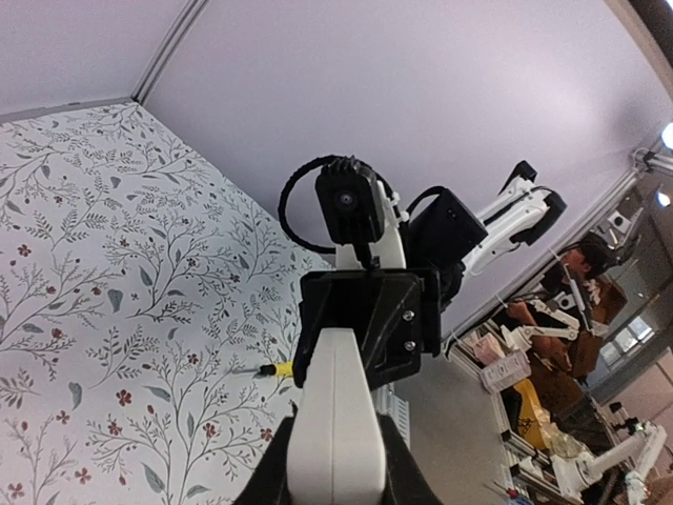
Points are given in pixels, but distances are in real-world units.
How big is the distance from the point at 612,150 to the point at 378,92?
1.901 ft

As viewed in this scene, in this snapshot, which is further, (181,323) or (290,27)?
(290,27)

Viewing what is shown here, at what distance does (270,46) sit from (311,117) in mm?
186

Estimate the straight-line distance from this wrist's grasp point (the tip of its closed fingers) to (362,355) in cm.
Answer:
8.1

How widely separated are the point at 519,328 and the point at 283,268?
3.866 feet

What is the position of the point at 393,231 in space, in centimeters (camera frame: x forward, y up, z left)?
(25.8, 1.2, -4.4)

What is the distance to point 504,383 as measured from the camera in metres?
0.888

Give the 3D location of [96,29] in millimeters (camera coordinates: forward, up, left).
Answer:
(457, 386, 420)

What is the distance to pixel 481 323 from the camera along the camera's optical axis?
876mm

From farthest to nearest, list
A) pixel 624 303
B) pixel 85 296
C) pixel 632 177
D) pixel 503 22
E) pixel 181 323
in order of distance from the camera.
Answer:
pixel 624 303 > pixel 632 177 > pixel 503 22 > pixel 181 323 > pixel 85 296

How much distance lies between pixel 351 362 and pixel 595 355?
4.934 m

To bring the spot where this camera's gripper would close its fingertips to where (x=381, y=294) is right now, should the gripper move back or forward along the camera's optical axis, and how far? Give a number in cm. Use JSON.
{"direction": "forward", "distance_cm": 12.0}

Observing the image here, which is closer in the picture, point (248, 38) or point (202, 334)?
point (202, 334)

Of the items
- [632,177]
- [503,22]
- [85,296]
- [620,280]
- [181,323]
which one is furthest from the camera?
[620,280]

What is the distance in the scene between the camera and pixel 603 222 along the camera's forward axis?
729mm

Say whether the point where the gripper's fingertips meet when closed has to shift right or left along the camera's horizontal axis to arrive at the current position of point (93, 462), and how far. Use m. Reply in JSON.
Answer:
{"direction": "left", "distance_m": 0.206}

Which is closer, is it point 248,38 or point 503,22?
point 503,22

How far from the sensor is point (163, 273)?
44.3 cm

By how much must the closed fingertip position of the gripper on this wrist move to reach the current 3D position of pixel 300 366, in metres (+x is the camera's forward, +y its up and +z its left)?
(0.094, -0.013, 0.019)

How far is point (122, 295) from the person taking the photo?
36.9 cm

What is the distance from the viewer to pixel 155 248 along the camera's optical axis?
0.460 m

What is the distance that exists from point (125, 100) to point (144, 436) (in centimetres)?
73.3

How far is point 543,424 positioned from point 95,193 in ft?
5.045

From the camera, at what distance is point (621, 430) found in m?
2.388

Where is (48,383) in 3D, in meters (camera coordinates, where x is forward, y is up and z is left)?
(0.238, -0.122, 0.258)

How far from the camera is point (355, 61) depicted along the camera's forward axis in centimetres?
67.9

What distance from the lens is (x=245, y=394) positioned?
399 mm
